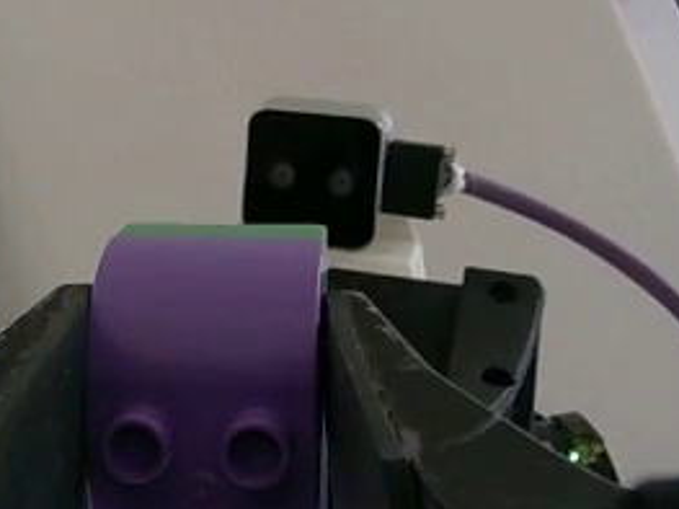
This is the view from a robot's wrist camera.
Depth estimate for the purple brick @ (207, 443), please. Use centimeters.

13.3 cm

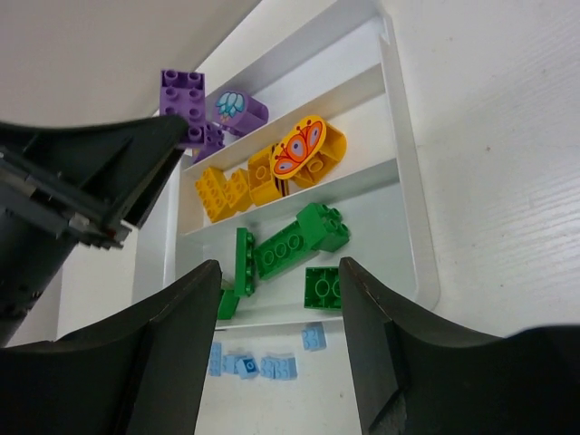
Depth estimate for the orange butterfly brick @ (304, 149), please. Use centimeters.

29.8 cm

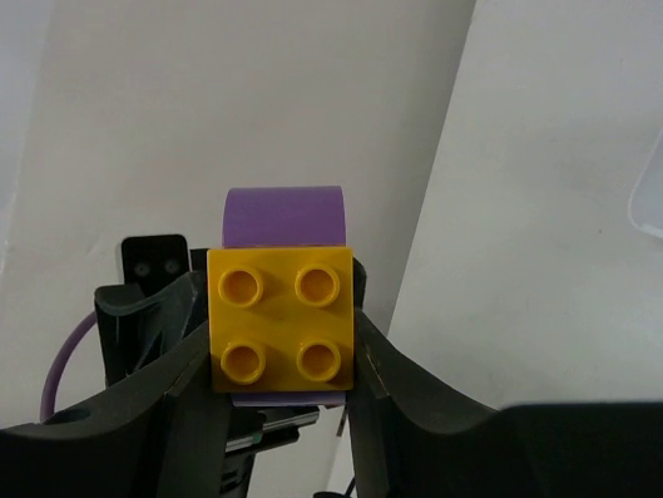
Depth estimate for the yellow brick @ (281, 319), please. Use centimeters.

10.8 cm

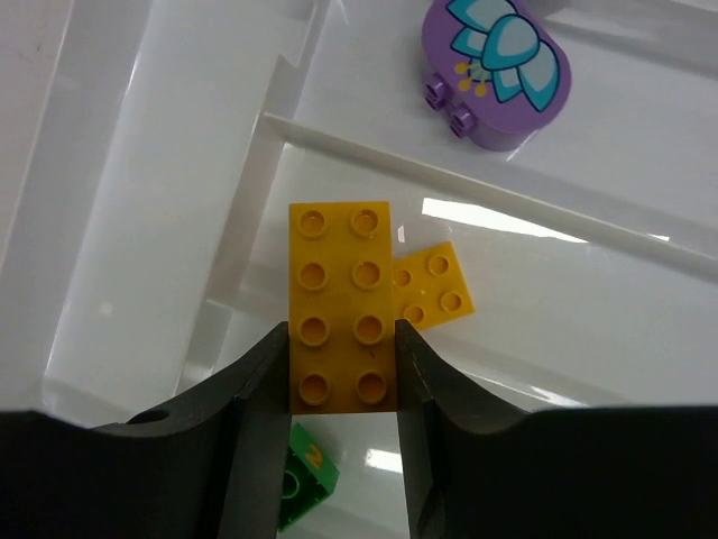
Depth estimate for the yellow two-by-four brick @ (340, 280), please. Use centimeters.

13.2 cm

